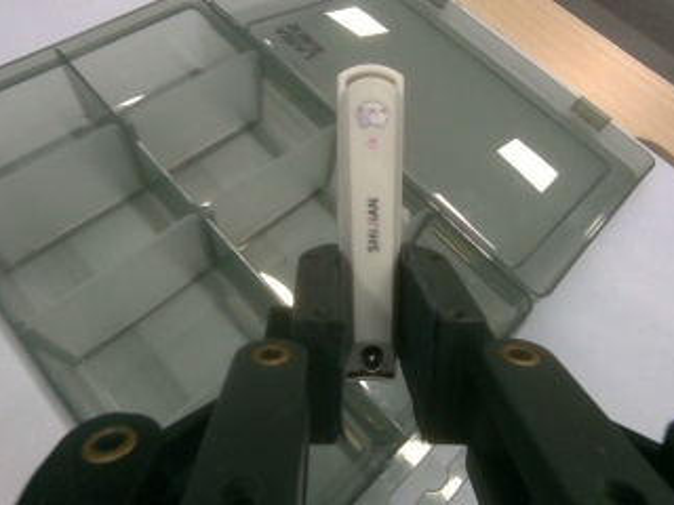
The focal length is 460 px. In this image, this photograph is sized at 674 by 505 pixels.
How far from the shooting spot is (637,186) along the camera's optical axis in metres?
0.236

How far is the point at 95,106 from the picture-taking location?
0.581 feet

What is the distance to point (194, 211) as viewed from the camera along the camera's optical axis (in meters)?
0.157

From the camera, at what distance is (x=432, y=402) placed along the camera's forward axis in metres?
0.071

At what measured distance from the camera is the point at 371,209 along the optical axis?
0.083 metres

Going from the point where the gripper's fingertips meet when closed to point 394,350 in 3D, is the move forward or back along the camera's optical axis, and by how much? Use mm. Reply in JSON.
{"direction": "back", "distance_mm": 28}

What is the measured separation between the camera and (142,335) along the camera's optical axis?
170 millimetres

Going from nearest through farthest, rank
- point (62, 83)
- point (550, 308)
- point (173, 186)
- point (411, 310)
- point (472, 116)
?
point (411, 310) < point (173, 186) < point (62, 83) < point (550, 308) < point (472, 116)

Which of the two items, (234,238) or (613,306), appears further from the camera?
(613,306)

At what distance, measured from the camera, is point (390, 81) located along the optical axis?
8.9cm

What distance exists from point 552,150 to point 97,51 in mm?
218

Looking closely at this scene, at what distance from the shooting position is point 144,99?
214 millimetres

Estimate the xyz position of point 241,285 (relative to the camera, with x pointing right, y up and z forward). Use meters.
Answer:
(-0.038, -0.013, 0.181)

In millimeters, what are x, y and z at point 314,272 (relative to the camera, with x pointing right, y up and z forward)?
(-4, -4, 82)

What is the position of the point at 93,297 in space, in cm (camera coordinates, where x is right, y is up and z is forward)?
(-7.6, -1.4, 14.1)

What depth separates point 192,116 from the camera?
187 mm

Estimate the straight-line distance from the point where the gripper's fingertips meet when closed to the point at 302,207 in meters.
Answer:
0.097

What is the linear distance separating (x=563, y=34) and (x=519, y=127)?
129 millimetres

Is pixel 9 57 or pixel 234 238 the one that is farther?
pixel 9 57

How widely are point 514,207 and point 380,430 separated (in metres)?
0.123

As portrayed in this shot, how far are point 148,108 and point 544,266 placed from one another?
0.177m

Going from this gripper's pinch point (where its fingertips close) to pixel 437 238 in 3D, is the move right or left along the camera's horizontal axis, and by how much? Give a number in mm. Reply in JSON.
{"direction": "right", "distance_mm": 34}

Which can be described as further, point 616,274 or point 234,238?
point 616,274

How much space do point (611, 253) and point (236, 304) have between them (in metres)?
0.177

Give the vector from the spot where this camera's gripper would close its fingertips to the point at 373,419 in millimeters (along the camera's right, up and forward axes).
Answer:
(7, -53, 50)

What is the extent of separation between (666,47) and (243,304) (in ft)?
5.550

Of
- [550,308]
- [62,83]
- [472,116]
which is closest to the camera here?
[62,83]
